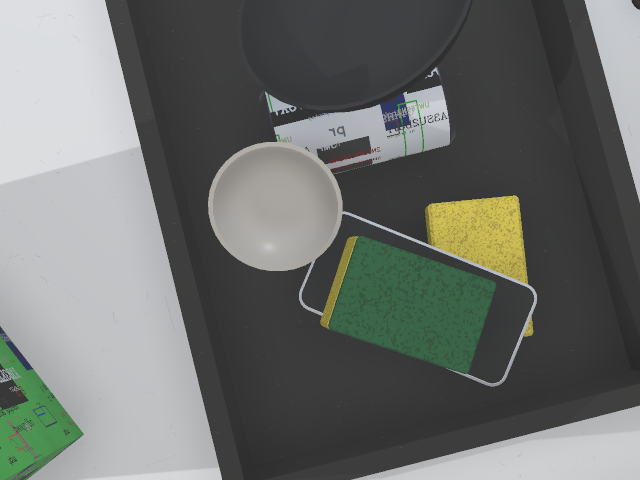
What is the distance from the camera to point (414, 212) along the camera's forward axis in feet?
2.385

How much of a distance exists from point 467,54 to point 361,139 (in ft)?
0.399

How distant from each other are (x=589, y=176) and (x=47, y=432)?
397 mm

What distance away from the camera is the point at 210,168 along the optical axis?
28.68 inches

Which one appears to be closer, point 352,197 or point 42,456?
point 42,456

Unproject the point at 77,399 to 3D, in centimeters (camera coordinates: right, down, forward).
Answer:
(-17.0, 11.2, 72.1)

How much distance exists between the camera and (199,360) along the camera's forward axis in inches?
25.54

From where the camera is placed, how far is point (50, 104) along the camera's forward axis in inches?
28.90

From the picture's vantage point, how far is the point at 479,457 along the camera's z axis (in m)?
0.720

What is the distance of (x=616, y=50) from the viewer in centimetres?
73.7

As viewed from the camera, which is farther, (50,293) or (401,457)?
(50,293)

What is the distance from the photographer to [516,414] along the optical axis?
25.59 inches

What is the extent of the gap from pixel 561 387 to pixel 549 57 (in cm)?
23.3

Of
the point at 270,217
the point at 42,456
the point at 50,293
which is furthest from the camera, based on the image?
the point at 50,293

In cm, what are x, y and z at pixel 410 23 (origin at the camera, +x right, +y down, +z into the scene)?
(5.9, -14.0, 66.7)

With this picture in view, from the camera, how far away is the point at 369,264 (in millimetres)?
636

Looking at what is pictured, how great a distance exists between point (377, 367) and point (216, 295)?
4.88 inches
